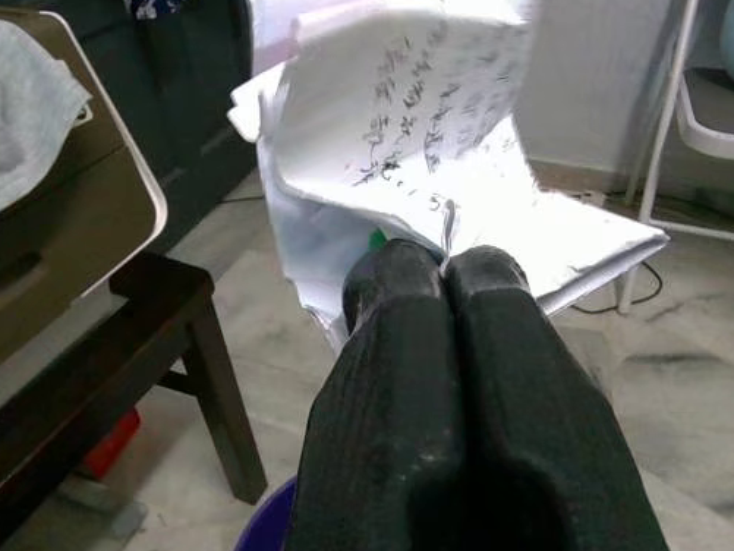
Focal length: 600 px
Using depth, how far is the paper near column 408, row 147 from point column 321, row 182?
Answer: about 0.8 inches
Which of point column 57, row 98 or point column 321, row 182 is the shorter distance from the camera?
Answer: point column 321, row 182
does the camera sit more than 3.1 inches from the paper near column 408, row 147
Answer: yes
